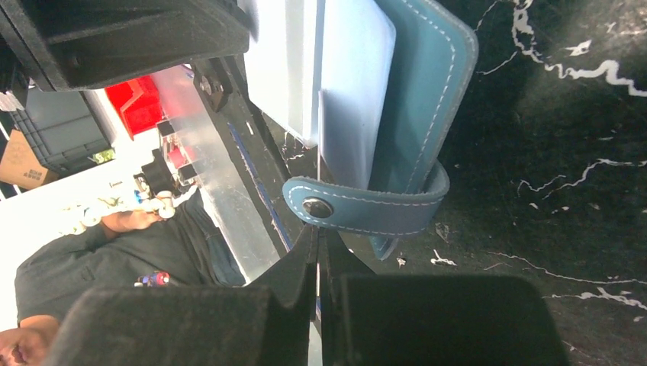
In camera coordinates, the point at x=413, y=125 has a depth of 101 mm.
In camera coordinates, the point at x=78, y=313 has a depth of 32 mm.
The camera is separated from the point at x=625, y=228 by 88 mm.
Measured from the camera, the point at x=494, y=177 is 115 mm away.
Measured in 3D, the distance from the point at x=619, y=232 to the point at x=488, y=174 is 39 mm.
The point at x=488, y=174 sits 116 mm from the camera.
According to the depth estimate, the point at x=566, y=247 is 104 mm from the camera.
